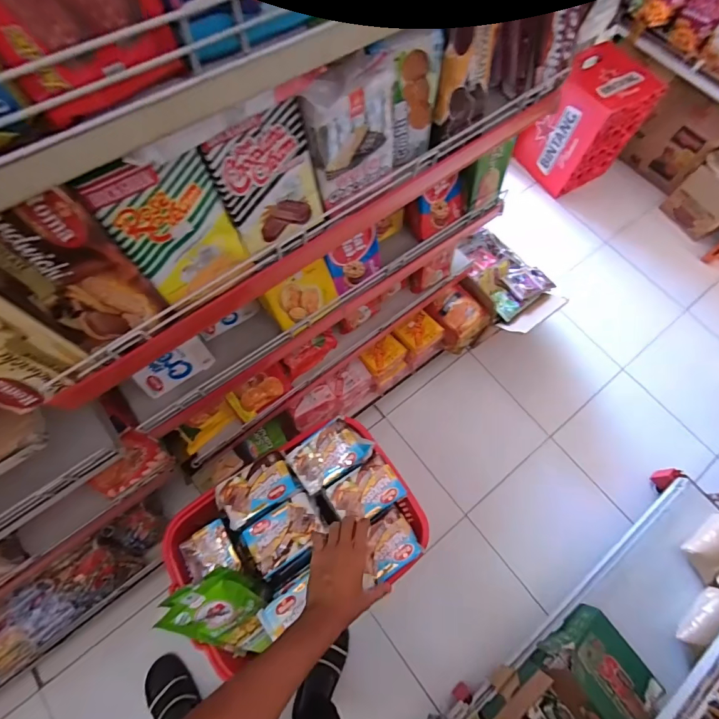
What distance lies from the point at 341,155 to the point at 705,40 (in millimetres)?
1608

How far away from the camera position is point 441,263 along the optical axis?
40.37 inches

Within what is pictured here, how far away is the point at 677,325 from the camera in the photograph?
151.5 centimetres

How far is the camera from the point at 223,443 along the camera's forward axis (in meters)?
0.914

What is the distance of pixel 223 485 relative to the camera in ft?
2.173

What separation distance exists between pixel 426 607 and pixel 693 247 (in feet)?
5.569

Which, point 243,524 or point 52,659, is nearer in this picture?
point 243,524

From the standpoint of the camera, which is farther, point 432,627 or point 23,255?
point 432,627

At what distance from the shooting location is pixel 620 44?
4.845 ft

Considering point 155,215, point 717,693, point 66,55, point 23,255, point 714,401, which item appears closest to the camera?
point 66,55

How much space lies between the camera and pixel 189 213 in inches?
16.39

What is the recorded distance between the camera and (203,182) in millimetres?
410

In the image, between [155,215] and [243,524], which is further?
[243,524]

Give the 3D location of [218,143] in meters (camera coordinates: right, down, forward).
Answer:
(-0.138, -0.211, 0.396)

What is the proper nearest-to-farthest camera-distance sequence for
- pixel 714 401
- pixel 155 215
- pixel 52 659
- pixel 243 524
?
1. pixel 155 215
2. pixel 243 524
3. pixel 52 659
4. pixel 714 401

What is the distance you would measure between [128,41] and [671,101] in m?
1.971

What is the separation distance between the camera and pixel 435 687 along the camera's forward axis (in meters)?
1.093

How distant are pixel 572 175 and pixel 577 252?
0.306m

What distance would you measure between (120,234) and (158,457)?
61.1 centimetres

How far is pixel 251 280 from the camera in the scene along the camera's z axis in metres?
0.528

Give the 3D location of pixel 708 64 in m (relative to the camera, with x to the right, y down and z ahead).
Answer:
(1.134, -0.957, 1.314)

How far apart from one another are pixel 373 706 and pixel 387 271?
3.769 ft

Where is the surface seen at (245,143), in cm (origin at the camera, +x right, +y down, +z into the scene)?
(-11.6, -22.1, 41.4)
